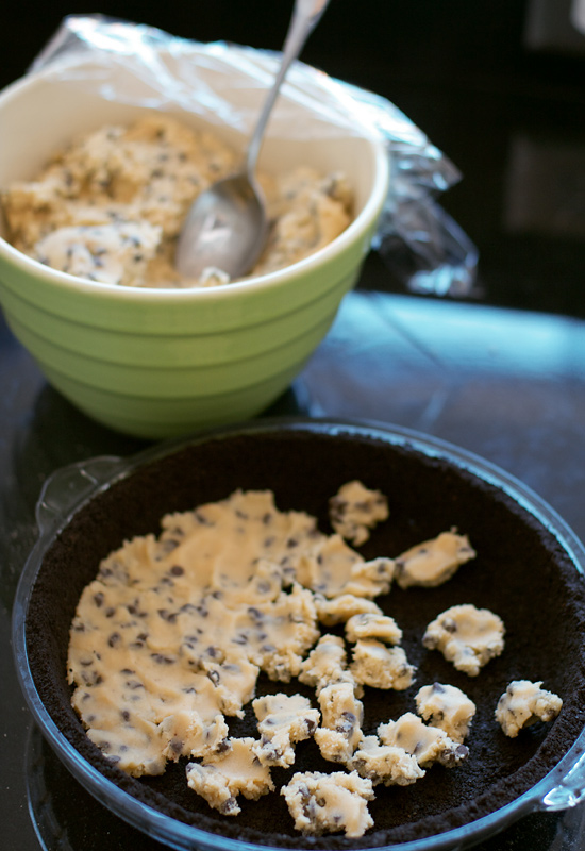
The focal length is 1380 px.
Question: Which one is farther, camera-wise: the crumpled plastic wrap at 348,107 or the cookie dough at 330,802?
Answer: The crumpled plastic wrap

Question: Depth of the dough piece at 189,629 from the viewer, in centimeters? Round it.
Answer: 60 cm

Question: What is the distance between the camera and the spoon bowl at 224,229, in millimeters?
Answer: 680 mm

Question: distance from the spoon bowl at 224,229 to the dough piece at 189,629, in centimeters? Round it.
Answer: 20 cm

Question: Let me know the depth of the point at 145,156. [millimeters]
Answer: 703 mm

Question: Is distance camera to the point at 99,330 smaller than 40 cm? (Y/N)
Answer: N

